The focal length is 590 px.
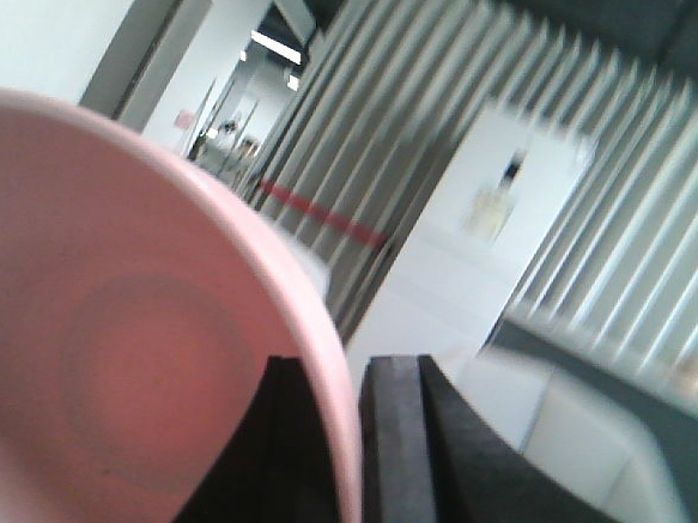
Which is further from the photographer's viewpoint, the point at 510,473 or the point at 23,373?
the point at 23,373

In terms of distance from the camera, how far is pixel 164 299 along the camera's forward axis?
15.3 cm

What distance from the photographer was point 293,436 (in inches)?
3.64

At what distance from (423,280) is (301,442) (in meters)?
2.880

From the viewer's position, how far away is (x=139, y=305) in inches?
6.04

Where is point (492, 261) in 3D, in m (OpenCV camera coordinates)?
(0.694, -0.001, 2.868)

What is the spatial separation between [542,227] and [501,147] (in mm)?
437

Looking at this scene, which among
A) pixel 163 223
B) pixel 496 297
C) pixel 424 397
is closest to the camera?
pixel 424 397

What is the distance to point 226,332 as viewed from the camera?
0.498ft

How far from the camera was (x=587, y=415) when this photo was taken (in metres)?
0.991

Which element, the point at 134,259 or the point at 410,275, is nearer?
the point at 134,259

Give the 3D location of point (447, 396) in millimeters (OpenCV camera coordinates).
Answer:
(16, 22, 95)

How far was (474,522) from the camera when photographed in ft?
0.233

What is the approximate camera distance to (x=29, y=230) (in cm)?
14.1

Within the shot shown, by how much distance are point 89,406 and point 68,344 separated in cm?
1.8

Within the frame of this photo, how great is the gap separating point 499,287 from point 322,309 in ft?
9.336

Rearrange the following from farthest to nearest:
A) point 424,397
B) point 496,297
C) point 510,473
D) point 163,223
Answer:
point 496,297 > point 163,223 > point 424,397 > point 510,473

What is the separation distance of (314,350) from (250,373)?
0.214 feet

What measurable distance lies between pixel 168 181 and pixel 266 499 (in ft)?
0.174

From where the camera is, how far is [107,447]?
0.522ft

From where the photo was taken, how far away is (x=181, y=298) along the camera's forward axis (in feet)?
0.499

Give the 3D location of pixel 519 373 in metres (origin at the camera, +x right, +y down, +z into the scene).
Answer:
(0.289, 0.191, 1.022)

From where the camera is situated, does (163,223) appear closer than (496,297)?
Yes
